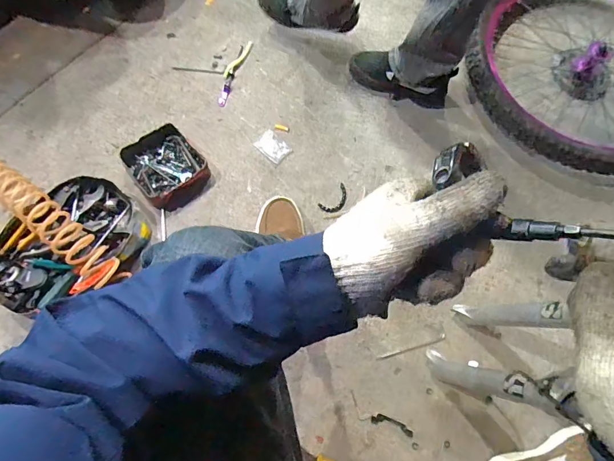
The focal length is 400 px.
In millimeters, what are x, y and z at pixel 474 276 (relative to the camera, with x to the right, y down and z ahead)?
(370, 103, 890)

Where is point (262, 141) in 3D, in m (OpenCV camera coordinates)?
(-0.108, -0.215, 0.974)

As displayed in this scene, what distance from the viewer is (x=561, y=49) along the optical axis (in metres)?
1.071

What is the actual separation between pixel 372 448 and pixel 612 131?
920 millimetres

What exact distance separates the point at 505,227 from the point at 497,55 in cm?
101.6

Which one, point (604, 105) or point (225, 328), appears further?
point (604, 105)

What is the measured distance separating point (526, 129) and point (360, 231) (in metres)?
0.872

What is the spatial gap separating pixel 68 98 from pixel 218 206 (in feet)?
1.448

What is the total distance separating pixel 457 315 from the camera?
0.849 metres

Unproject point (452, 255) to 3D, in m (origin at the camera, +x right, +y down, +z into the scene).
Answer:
(0.096, 0.016, 0.265)

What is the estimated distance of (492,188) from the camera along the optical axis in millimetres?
237

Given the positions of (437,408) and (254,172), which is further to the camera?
(254,172)

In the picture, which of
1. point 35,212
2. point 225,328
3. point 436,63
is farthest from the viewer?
point 436,63

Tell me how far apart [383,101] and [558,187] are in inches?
18.67

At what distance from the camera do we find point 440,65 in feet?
3.023

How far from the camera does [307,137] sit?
99.5 centimetres

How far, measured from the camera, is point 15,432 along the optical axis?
0.237 meters

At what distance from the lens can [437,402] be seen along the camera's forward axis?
2.704ft

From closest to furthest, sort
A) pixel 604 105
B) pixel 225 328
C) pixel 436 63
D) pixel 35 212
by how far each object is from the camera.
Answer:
pixel 225 328 < pixel 35 212 < pixel 436 63 < pixel 604 105

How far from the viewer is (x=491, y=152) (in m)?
0.993

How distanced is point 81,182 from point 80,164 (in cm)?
7.1

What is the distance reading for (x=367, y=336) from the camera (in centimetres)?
86.1

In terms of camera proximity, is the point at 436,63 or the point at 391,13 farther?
the point at 391,13
